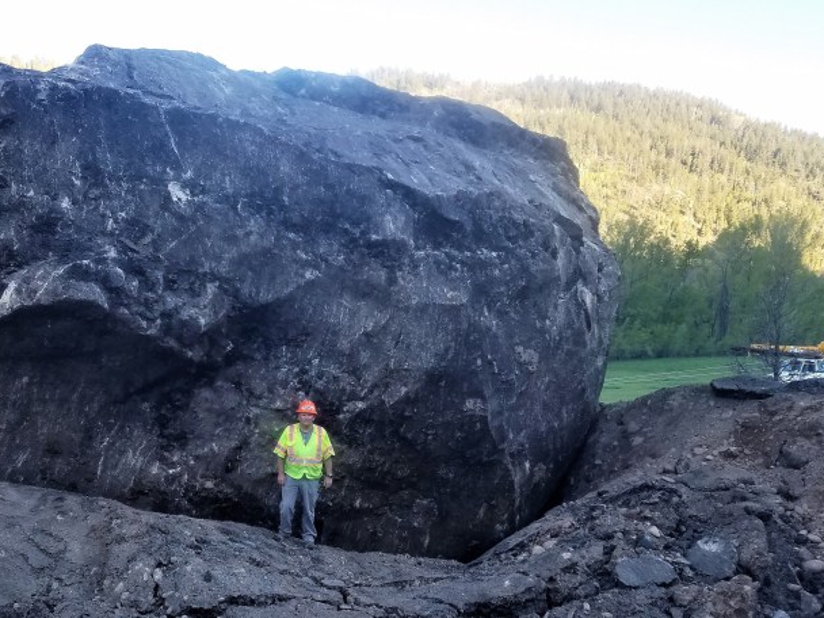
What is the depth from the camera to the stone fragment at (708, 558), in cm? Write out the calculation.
Edge pixels: (686, 558), (737, 558)
Actual span parallel to the image plane: about 34.2 cm
Span in pixels = 737 - 686 = 51 px
Focal length: about 800 px
Depth = focal length * actual span / span in pixels = 800 * 34.2 / 51 = 536.5 cm
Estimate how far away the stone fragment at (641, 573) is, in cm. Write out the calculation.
Edge pixels: (614, 574), (674, 567)
Actual span parallel to the image plane: about 39.1 cm
Span in pixels = sqrt((674 - 614)^2 + (574 - 567)^2) = 60 px
Depth = focal length * actual span / span in pixels = 800 * 39.1 / 60 = 521.3 cm
